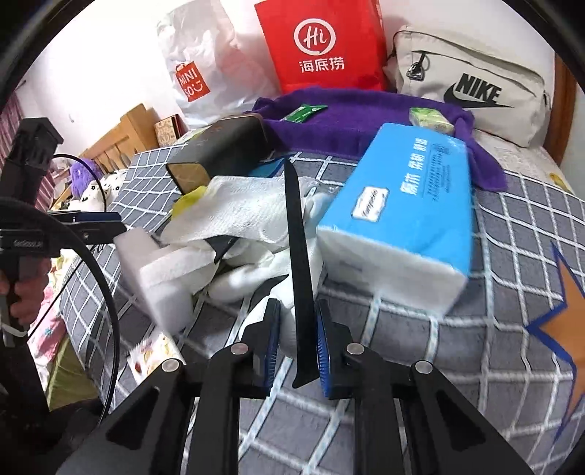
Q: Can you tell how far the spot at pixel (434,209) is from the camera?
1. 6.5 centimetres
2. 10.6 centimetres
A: 2
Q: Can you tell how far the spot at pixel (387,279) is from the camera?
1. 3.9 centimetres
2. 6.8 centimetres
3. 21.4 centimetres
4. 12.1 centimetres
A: 4
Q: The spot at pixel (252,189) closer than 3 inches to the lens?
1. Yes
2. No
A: 2
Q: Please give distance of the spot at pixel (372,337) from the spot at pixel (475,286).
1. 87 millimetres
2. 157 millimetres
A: 1
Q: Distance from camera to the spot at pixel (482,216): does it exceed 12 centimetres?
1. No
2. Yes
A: 2
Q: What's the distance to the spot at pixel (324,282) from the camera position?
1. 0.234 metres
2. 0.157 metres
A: 2
